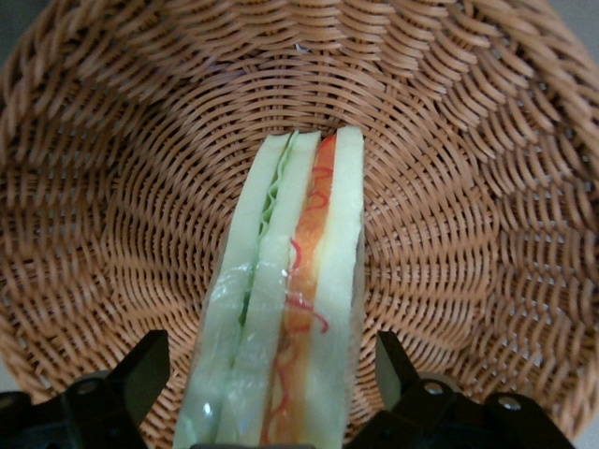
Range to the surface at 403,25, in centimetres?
14.4 cm

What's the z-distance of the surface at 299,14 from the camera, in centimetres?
15.4 cm

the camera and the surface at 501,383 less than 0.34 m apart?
yes

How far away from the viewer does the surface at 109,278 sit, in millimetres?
215 mm

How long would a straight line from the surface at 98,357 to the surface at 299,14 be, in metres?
0.209 m

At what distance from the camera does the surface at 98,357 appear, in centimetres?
20.8 cm

